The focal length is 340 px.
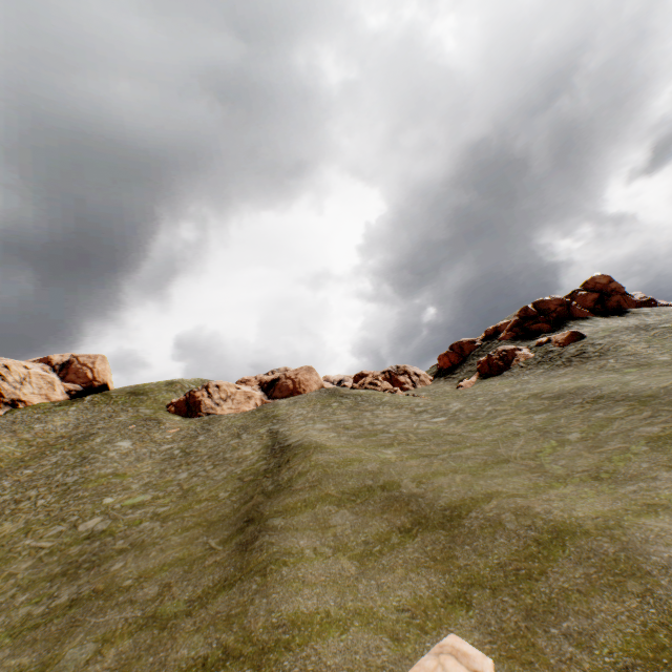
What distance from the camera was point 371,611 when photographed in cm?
845

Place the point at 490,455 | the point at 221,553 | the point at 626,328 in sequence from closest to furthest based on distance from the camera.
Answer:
the point at 221,553
the point at 490,455
the point at 626,328

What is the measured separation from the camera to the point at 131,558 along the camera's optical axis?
14953mm

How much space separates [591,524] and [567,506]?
1246mm

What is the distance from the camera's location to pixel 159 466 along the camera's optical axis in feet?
96.2

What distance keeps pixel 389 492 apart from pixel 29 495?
2907 centimetres

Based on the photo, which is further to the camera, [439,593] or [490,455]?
[490,455]

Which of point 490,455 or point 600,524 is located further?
point 490,455

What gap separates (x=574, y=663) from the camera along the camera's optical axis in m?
6.22

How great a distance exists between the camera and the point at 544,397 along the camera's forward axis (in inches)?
988

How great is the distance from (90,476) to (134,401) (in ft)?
116

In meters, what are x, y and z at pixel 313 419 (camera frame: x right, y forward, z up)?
(-2.19, 32.62, -8.11)

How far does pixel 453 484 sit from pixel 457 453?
4525mm

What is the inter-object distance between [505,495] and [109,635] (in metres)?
13.6

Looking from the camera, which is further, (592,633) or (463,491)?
(463,491)

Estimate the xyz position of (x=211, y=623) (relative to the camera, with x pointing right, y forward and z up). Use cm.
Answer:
(-338, 914, -781)

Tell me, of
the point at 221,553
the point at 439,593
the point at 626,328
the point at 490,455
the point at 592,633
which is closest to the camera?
the point at 592,633

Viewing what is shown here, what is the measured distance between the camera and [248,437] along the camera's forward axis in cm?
3173

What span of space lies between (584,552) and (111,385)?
3365 inches

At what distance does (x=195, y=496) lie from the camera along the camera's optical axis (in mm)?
20797

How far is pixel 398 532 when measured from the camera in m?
11.8

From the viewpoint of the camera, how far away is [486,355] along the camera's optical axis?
160 feet

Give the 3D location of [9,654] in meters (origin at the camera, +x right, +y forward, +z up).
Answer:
(-10.45, 10.77, -10.22)
